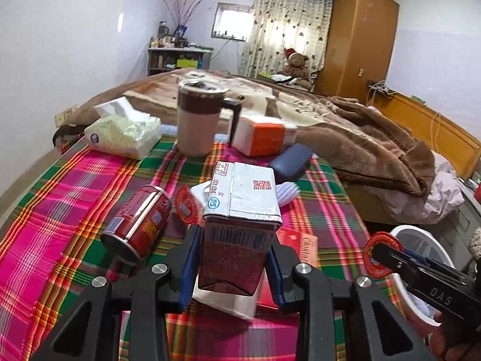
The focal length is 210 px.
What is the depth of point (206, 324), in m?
0.153
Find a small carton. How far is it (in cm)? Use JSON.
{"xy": [241, 213], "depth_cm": 8.4}
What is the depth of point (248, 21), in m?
2.083
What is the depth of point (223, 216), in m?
0.084
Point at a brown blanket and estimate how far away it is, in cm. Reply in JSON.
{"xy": [368, 150], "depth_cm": 67.7}
